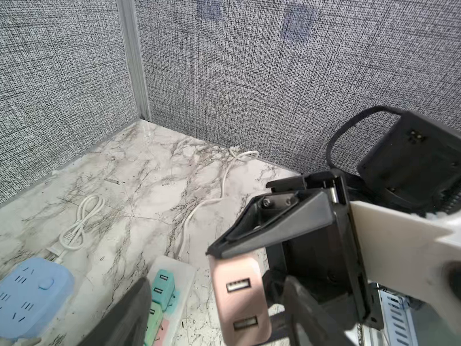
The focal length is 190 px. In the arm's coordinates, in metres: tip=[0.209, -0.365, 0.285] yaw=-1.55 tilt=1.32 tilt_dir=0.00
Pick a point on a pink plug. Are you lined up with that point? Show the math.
Pink plug: pixel (239, 300)
Spot straight below the gripper: (213, 285)
Error right in the image ≈ 0.014 m
Error up in the image ≈ -0.003 m
Image right, in the arm's axes = (cos(yaw), sin(yaw)) = (cos(-1.55), sin(-1.55)) = (0.021, -1.000)
Image up, in the arm's axes = (-sin(yaw), cos(yaw)) = (1.000, 0.021)
Move = error right × image right + error up × image up = 0.014 × (0.021, -1.000) + (-0.003) × (1.000, 0.021) = (-0.003, -0.014) m
Goal = tip + move = (0.209, -0.365) + (-0.003, -0.014) = (0.206, -0.379) m
Distance to move = √((-0.003)² + (-0.014)²) = 0.014 m
Lined up (within 0.02 m)? 0.014 < 0.02, so yes
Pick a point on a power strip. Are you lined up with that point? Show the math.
Power strip: pixel (185, 271)
Spot straight below the gripper: (213, 285)
Error right in the image ≈ -0.028 m
Error up in the image ≈ 0.113 m
Image right, in the arm's axes = (cos(yaw), sin(yaw)) = (cos(-1.55), sin(-1.55)) = (0.021, -1.000)
Image up, in the arm's axes = (-sin(yaw), cos(yaw)) = (1.000, 0.021)
Move = error right × image right + error up × image up = -0.028 × (0.021, -1.000) + 0.113 × (1.000, 0.021) = (0.112, 0.030) m
Goal = tip + move = (0.209, -0.365) + (0.112, 0.030) = (0.321, -0.335) m
Distance to move = √(0.112² + 0.030²) = 0.116 m
Lined up (within 0.02 m)? 0.116 ≥ 0.02, so no
